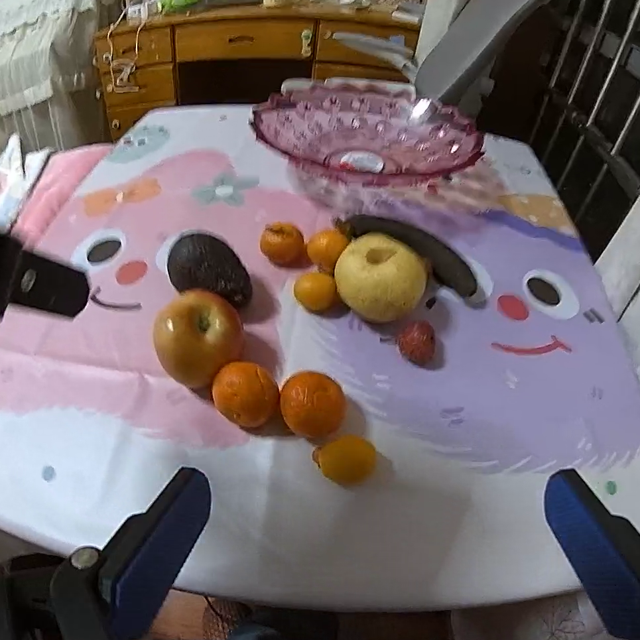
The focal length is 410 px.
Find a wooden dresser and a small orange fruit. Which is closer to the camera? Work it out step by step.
Wooden dresser: pixel (244, 50), depth ≈ 98.7 cm
Small orange fruit: pixel (348, 459), depth ≈ 24.3 cm
Compare the depths: 24.3 < 98.7
Closer: small orange fruit
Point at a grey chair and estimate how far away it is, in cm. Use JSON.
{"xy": [483, 44], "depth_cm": 54.8}
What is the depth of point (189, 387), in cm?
26.0
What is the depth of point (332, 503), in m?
0.25
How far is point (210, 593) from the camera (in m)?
0.20
